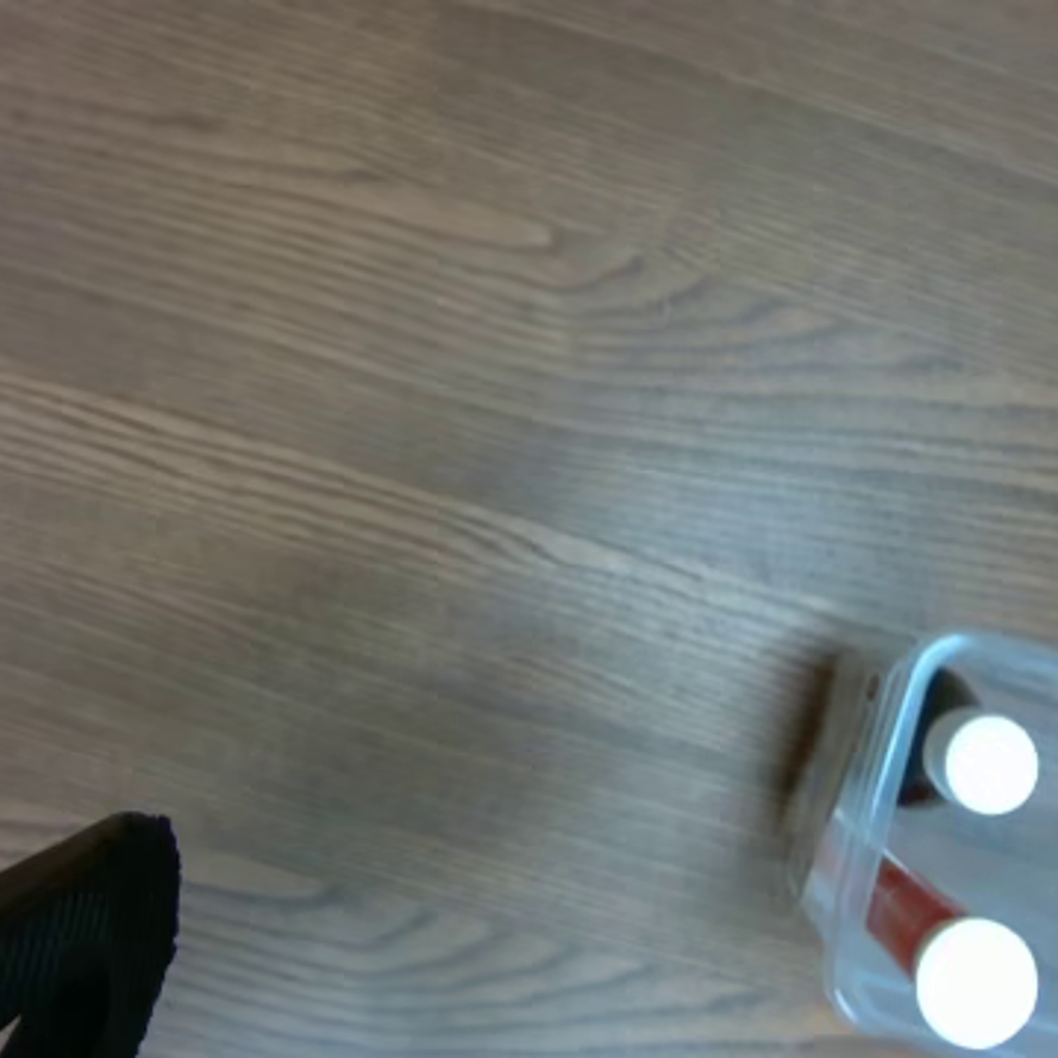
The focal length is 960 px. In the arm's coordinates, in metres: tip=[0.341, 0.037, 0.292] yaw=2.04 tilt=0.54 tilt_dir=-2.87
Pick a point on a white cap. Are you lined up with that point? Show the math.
White cap: at (974, 971)
Spot straight below the gripper: (539, 667)
Gap right in the image ≈ 0.118 m
Gap up in the image ≈ -0.074 m
Image right, in the arm's axes = (cos(yaw), sin(yaw)) = (cos(2.04), sin(2.04)) = (-0.452, 0.892)
Image up, in the arm's axes = (-sin(yaw), cos(yaw)) = (-0.892, -0.452)
Move = gap right · image right + gap up · image up = 0.118 · (-0.452, 0.892) + (-0.074) · (-0.892, -0.452) = (0.013, 0.139) m
New position = tip + move = (0.341, 0.037) + (0.013, 0.139) = (0.354, 0.176) m
Length of the move = √(0.013² + 0.139²) = 0.140 m
Lined up (within 0.02 m)? 0.140 ≥ 0.02, so no
